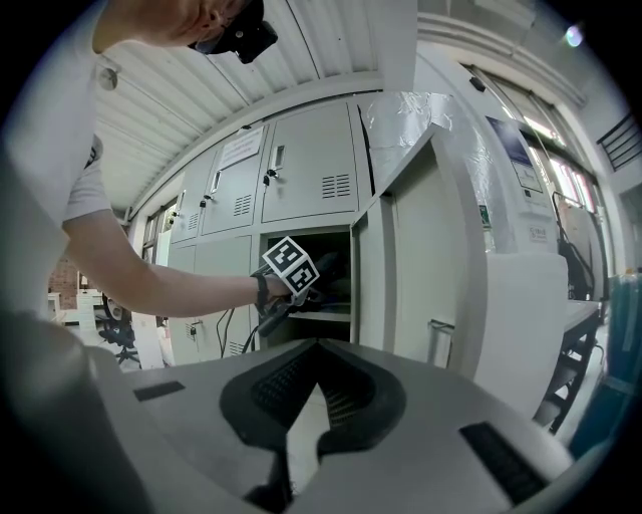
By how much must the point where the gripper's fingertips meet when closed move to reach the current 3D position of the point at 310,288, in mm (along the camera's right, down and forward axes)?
(-17, 11, 221)

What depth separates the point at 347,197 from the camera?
332mm

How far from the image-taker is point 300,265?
25.9 centimetres

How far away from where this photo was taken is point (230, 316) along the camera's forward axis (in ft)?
1.26

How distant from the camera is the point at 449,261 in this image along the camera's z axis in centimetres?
9.2

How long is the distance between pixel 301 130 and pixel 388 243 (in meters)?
0.47

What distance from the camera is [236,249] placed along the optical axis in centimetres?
40.6

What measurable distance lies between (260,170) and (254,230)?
201mm

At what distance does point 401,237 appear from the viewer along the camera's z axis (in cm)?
16.5

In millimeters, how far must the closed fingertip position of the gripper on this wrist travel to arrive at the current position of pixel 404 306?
111

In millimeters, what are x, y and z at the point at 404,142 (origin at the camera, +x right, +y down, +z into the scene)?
(250, -351, 353)

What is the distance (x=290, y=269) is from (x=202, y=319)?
1.419ft

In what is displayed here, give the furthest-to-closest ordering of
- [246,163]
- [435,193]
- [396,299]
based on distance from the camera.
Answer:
[246,163] > [396,299] > [435,193]

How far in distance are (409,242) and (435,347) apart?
10.5 centimetres

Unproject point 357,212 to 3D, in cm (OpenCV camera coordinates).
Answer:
(8.0, -10.4, 32.2)

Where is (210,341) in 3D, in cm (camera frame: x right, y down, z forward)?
(-36.9, 27.4, 40.0)

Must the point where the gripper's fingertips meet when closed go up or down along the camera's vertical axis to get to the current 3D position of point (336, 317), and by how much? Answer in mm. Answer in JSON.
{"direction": "down", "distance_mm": 93}

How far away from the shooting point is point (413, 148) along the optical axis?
4.07 inches

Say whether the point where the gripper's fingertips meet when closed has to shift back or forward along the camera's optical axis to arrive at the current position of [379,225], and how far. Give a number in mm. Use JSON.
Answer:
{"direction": "forward", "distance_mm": 79}

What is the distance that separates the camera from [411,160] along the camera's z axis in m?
0.11

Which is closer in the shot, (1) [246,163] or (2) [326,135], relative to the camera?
(2) [326,135]

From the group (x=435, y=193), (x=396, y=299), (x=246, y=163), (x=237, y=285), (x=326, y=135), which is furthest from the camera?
(x=246, y=163)

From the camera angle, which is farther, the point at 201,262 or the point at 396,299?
the point at 201,262

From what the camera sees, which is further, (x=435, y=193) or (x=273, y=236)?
(x=273, y=236)

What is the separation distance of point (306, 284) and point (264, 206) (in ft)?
0.85

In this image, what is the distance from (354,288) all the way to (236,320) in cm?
33.9

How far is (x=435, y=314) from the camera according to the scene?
104 millimetres
